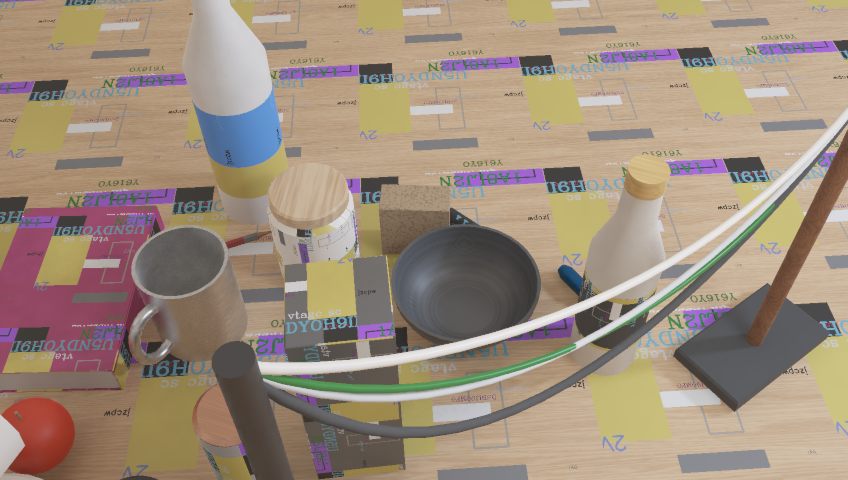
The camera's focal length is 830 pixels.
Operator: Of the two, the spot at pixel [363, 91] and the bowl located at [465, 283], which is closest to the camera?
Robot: the bowl located at [465, 283]
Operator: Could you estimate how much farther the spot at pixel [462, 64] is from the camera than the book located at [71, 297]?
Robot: 27.0 cm
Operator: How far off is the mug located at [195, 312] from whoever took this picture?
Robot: 71.4 cm
